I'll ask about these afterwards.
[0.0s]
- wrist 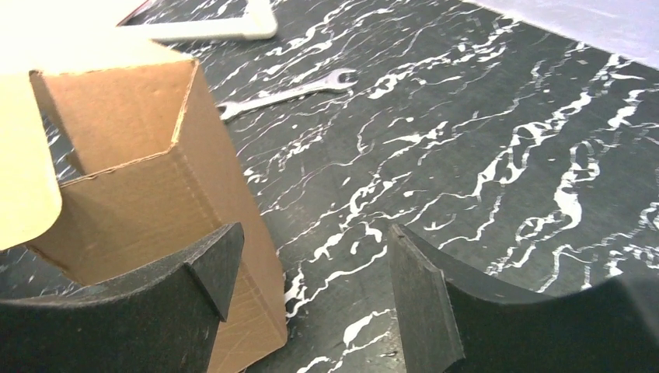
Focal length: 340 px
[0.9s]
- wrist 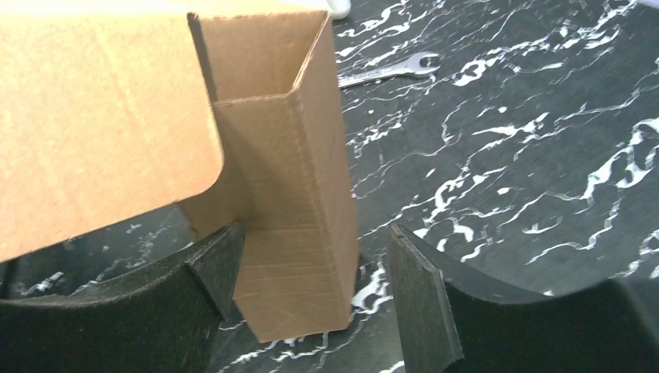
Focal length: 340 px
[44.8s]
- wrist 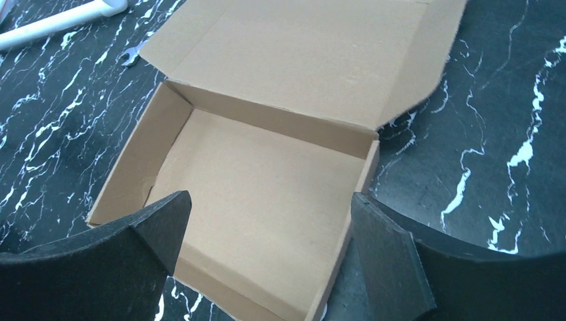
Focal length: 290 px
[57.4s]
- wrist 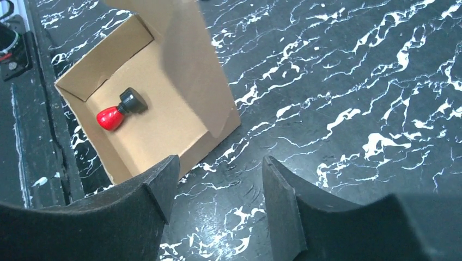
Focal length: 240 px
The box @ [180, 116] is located 25.3 centimetres from the end effector's fingertips.
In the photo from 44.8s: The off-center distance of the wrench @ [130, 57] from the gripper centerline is 23.5 centimetres to the left.
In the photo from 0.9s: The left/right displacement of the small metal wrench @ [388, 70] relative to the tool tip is 7.8 centimetres to the right.
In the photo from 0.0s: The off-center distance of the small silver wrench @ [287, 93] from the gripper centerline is 4.0 centimetres to the left.
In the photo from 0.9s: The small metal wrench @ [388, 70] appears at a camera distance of 38.0 centimetres.
